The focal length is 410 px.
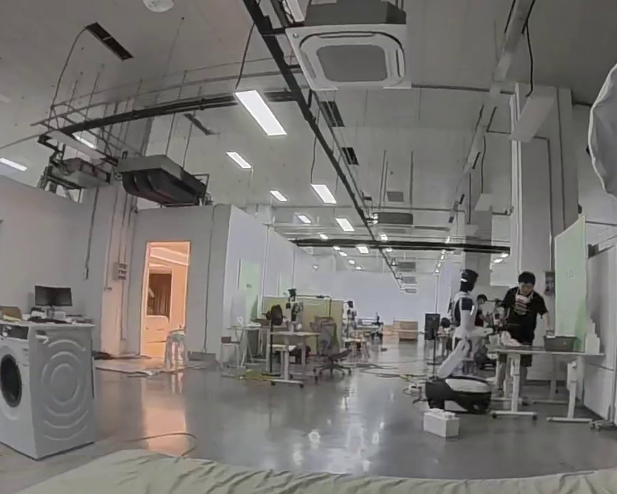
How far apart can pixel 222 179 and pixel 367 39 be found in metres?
5.610

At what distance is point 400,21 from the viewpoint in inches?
123.76

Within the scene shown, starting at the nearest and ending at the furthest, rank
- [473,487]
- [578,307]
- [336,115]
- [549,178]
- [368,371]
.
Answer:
[473,487] → [578,307] → [549,178] → [368,371] → [336,115]

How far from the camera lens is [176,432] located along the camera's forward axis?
313.4 centimetres

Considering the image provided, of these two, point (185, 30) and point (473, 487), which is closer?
point (473, 487)

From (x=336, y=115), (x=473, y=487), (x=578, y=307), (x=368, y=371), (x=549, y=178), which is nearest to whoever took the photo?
(x=473, y=487)

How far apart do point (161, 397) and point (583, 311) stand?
4710mm

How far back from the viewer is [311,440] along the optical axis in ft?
9.970

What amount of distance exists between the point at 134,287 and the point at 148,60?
13.288 ft

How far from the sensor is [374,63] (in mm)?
3524

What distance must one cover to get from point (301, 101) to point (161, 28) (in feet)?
9.381

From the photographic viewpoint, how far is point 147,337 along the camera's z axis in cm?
733.0

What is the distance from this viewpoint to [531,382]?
16.261 feet

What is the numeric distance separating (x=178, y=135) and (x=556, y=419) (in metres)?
7.752

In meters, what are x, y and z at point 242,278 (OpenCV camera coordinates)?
(-1.245, 0.551, 7.711)

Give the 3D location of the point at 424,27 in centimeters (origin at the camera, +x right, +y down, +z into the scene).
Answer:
(146.7, -326.1, 534.8)

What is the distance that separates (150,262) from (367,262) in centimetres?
424.7

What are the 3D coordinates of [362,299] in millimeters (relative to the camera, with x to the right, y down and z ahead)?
(1011, 982, 7615)

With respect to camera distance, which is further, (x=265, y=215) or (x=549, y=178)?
(x=265, y=215)

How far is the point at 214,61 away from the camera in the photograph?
21.122 feet

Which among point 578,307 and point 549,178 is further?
point 549,178

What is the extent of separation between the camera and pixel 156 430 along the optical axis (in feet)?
10.359

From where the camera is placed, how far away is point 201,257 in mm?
7598
